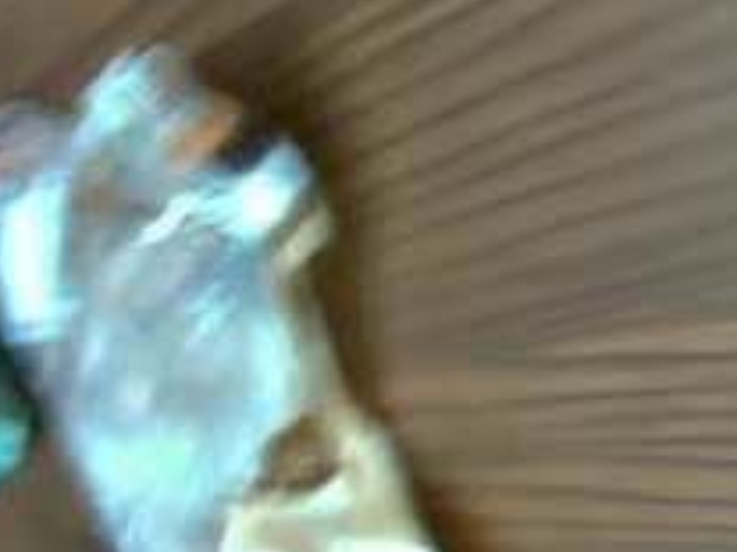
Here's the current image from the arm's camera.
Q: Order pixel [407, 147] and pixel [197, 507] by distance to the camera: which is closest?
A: pixel [407, 147]
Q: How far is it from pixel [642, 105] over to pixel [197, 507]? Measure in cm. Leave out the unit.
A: 17.3
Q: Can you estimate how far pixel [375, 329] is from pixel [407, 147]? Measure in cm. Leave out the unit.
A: 5.3
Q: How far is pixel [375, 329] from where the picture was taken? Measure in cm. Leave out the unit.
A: 31.1
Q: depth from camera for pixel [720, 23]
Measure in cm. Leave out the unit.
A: 22.0
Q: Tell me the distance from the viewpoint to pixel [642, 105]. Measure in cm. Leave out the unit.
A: 23.8
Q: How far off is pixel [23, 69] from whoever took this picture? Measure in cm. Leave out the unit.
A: 37.3
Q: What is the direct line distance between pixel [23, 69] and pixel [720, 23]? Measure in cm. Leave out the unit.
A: 22.9
